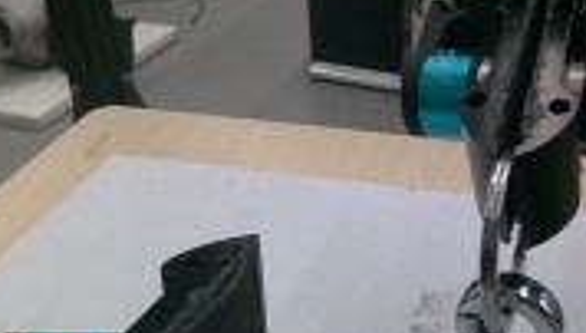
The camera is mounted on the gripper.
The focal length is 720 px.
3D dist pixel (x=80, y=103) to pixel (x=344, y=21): 0.94 m
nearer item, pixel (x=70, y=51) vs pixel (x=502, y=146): pixel (x=502, y=146)
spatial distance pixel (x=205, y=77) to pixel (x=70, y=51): 0.88 m
